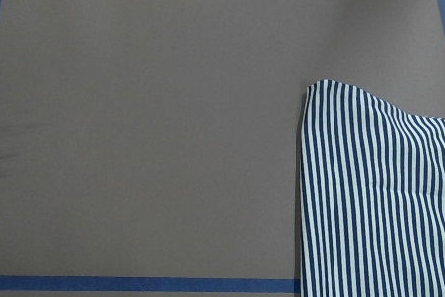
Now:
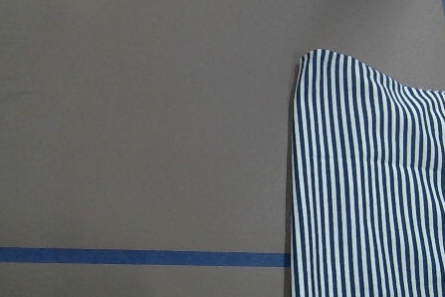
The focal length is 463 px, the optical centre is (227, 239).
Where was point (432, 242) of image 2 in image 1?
[438, 268]
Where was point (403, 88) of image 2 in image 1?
[407, 116]
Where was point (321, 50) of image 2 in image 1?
[327, 80]
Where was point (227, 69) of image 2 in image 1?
[236, 99]
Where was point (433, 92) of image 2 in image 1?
[436, 119]
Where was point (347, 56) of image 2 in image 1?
[353, 86]
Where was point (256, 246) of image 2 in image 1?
[266, 272]
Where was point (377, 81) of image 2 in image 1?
[382, 109]
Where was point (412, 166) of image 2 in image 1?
[417, 193]
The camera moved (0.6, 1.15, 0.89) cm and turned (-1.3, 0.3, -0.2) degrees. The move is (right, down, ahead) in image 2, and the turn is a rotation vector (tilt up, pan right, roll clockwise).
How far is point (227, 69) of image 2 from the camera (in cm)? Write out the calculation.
Same point in image 1: (236, 99)
Lens distortion: small
With the camera's turn undone = (236, 99) rotated by (1.3, -0.3, 0.2) degrees = (234, 87)
Parallax in y = 87 - 69 = 18 px
Pixels from centre = 87 - 239 = -152 px
Depth = (focal length · move down - pixels from centre · move ahead) / parallax = (463 · 1.15 - (-152) · 0.89) / 18 = (532.45 - (-135.28)) / 18 = 667.73 / 18 = 37.1 cm
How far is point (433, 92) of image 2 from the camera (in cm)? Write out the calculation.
Same point in image 1: (436, 119)
Lens distortion: small
With the camera's turn undone = (436, 119) rotated by (1.3, -0.3, 0.2) degrees = (435, 109)
Parallax in y = 109 - 92 = 17 px
Pixels from centre = 109 - 239 = -130 px
Depth = (focal length · move down - pixels from centre · move ahead) / parallax = (463 · 1.15 - (-130) · 0.89) / 17 = (532.45 - (-115.7)) / 17 = 648.15 / 17 = 38.1 cm
